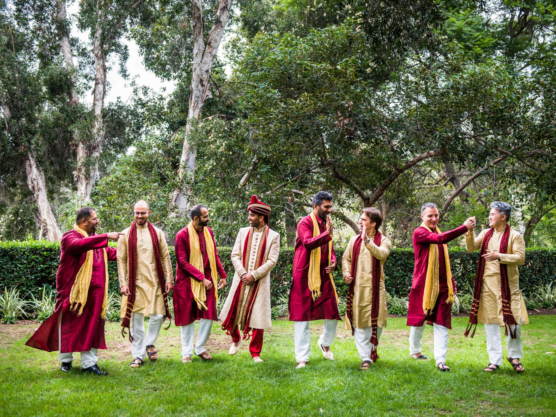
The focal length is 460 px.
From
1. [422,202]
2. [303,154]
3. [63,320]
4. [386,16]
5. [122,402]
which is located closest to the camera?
[122,402]

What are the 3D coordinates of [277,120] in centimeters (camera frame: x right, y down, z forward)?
(-1, -192, 999)

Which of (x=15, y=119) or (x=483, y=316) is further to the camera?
(x=15, y=119)

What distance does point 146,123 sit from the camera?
22.0 meters

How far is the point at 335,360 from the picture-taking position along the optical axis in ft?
20.5

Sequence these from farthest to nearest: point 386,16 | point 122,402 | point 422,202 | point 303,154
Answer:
point 422,202 → point 303,154 → point 386,16 → point 122,402

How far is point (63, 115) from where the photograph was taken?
20.9 meters

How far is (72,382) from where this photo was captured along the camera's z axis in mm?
5148

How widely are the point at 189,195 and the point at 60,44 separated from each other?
569 inches

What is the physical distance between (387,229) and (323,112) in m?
10.1

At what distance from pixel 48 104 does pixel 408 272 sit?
61.5 feet

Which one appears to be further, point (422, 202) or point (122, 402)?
point (422, 202)

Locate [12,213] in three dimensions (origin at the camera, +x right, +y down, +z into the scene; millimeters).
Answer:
(-12214, 211, 21493)

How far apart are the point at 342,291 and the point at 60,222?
959 centimetres

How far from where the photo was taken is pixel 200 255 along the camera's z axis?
21.0 feet

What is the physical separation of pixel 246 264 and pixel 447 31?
9.18 metres

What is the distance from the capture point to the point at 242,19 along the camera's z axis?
1901 cm

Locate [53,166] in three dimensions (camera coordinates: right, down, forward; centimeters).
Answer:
(-1077, -201, 2232)

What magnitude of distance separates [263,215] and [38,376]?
336cm

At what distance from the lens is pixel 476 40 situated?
12.1m

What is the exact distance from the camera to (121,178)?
39.9ft

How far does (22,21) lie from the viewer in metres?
21.0

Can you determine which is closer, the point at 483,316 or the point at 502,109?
the point at 483,316
